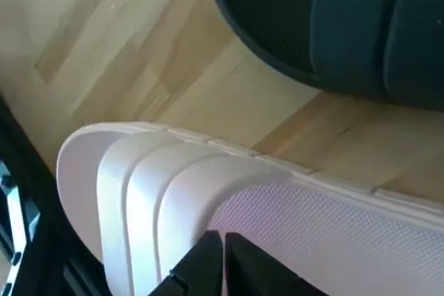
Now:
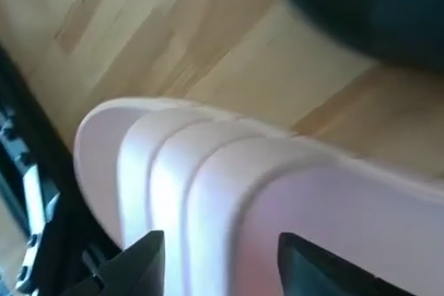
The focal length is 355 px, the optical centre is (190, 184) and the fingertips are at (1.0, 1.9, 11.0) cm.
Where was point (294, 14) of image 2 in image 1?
[249, 49]
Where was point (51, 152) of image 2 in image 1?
[33, 174]
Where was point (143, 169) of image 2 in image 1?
[119, 187]
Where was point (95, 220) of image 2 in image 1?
[75, 235]
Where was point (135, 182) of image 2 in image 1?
[110, 198]
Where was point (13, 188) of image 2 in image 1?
out of view
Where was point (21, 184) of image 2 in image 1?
[4, 205]
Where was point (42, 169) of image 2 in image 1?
[23, 191]
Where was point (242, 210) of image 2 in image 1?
[205, 221]
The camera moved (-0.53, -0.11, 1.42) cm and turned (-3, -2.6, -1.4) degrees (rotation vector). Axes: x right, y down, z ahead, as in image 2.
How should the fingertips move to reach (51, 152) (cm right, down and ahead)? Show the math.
Same point in image 1: (33, 174)
Lens distortion: small
Without the rotation = (33, 174) rotated by (3, 2.6, 1.4) degrees = (52, 152)
Parallax in x = 52 - 51 = 1 px, too small to triangulate
Estimated depth ~ 23.0 cm
Right of the camera = (x - centre x) * depth / focal length = (51 - 190) * 23.0 / 355 = -9.0 cm
Down from the camera = (y - centre y) * depth / focal length = (152 - 184) * 23.0 / 355 = -2.1 cm
Offset = (right, down, depth) - fingertips = (-9.0, -2.1, 23.0) - (1.0, 1.9, 11.0) = (-10.0, -4.0, 12.0) cm
Between the fingers? no
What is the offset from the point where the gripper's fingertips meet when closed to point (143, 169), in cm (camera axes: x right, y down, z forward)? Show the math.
Same point in image 1: (119, 187)
Lens distortion: small
Without the rotation = (119, 187) rotated by (3, 2.6, 1.4) degrees = (136, 167)
Parallax in x = 136 - 143 = -7 px, too small to triangulate
Estimated depth ~ 13.8 cm
Right of the camera = (x - centre x) * depth / focal length = (143 - 190) * 13.8 / 355 = -1.8 cm
Down from the camera = (y - centre y) * depth / focal length = (169 - 184) * 13.8 / 355 = -0.6 cm
Offset = (right, down, depth) - fingertips = (-1.8, -0.6, 13.8) - (1.0, 1.9, 11.0) = (-2.8, -2.5, 2.8) cm
Between the fingers? no
